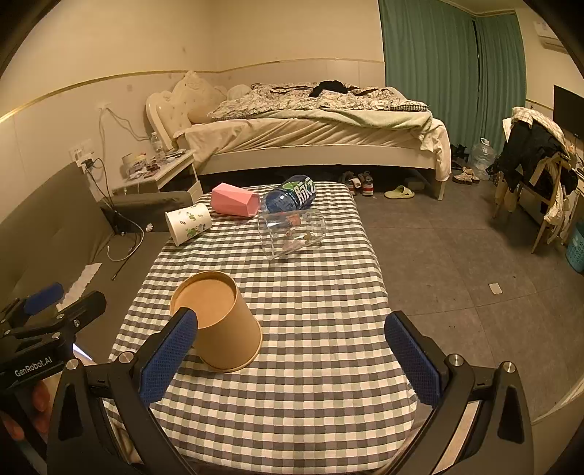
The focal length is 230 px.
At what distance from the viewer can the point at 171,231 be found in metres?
0.392

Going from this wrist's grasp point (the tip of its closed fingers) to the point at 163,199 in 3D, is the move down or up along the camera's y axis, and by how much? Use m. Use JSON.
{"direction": "up", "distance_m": 0.223}

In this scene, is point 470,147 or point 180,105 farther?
point 470,147

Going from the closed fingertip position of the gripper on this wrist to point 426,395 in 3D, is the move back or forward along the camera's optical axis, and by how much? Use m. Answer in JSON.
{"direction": "back", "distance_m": 0.072}

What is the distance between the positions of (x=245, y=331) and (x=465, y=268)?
1189 mm

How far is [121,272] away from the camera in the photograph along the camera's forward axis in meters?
0.662

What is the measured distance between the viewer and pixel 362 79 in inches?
82.25

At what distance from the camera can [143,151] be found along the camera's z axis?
1.231 metres

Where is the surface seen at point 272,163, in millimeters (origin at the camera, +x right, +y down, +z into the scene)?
(-126, -540, 1408)

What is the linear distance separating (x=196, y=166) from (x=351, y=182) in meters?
1.093

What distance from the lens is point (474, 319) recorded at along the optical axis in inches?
27.22

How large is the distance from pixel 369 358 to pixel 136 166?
136.4 cm

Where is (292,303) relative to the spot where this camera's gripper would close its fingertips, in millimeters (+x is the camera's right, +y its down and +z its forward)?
(0, 40, 162)

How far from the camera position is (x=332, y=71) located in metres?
2.070

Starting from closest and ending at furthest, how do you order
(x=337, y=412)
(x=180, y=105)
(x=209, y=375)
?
(x=337, y=412)
(x=209, y=375)
(x=180, y=105)

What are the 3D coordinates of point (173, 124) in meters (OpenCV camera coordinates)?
(-0.883, -0.910, 1.340)

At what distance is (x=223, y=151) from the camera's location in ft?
4.556

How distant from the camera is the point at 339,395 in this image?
19.0 cm

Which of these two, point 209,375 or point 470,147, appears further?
point 470,147

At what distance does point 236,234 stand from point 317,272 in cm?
18.0

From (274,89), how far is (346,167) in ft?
3.590

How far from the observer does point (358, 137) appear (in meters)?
1.260

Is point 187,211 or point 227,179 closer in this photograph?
point 187,211

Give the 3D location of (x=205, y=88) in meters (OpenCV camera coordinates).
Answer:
(-0.883, -1.598, 1.768)

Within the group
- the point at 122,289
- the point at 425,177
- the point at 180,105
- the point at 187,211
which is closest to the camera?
the point at 187,211

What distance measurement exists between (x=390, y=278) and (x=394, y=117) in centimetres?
99.3

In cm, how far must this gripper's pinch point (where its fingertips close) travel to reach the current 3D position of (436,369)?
8.7
